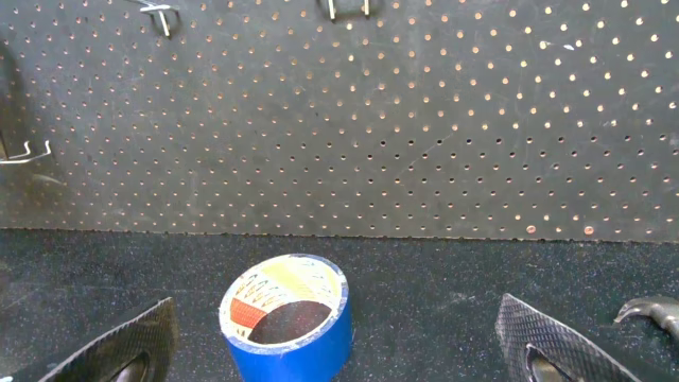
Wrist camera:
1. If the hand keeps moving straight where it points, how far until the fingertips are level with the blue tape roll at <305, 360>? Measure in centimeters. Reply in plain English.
That'd be 6.6 cm.
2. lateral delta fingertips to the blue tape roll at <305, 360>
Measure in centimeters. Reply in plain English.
Probably 2.2 cm left.
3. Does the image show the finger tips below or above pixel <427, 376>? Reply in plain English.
In the image, the finger tips are above pixel <427, 376>.
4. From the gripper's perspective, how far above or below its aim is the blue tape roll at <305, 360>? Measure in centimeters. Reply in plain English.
You need 11.7 cm down.
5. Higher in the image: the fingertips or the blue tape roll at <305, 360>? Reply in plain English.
In the image, the fingertips appear higher than the blue tape roll at <305, 360>.
